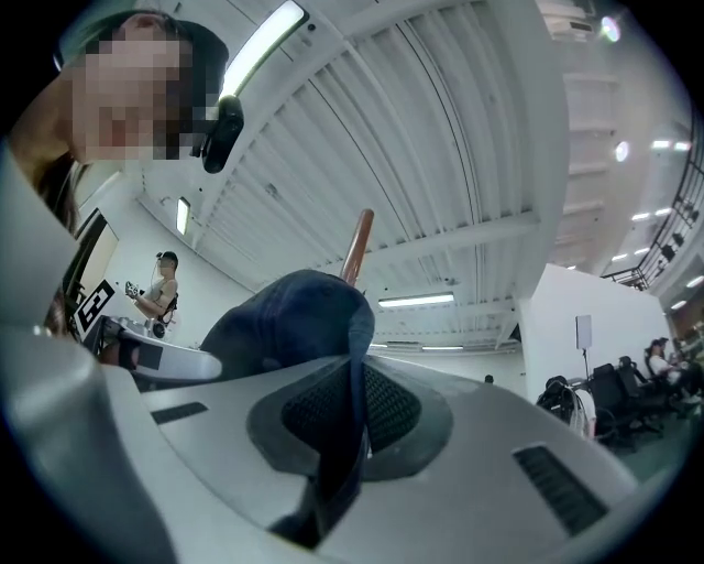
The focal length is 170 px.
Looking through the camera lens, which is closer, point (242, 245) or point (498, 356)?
point (242, 245)

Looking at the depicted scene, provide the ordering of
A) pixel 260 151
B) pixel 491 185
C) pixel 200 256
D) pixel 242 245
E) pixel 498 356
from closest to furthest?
pixel 491 185 → pixel 260 151 → pixel 242 245 → pixel 200 256 → pixel 498 356

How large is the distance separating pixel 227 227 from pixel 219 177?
4.195ft

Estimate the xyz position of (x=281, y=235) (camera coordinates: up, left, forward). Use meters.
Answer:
(0.666, 1.129, 2.448)

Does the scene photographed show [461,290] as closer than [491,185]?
No

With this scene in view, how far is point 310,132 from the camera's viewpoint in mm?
1182

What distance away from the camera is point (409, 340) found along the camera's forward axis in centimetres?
519.7

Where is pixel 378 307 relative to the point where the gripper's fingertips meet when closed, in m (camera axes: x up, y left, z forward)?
(-0.657, -0.615, 3.727)

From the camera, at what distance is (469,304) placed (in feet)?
9.42

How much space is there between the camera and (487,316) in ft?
10.20

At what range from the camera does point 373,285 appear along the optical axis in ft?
10.03

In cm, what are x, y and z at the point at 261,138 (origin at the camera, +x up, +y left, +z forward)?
(139.5, 91.9, 124.7)

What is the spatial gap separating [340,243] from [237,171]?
1.66 meters

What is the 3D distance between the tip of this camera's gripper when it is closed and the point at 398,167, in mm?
1640

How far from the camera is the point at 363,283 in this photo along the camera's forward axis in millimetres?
3082

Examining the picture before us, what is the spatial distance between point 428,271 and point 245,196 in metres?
2.82

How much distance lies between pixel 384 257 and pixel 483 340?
477.1 centimetres

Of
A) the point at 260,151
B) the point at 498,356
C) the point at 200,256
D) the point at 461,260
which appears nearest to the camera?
the point at 260,151

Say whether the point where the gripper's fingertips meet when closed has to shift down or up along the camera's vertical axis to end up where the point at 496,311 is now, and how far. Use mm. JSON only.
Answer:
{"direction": "down", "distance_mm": 582}

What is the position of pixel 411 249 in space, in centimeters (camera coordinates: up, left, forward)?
(33.5, -70.2, 190.4)

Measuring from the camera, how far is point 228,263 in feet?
12.38

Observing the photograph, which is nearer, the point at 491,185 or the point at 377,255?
the point at 491,185

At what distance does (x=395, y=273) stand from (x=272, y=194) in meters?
2.09

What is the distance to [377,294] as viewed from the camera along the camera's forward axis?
10.848 ft

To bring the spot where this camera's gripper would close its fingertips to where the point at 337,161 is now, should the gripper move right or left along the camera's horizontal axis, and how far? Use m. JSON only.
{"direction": "left", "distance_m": 0.143}

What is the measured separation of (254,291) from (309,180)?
3.88 meters

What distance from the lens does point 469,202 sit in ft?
4.49
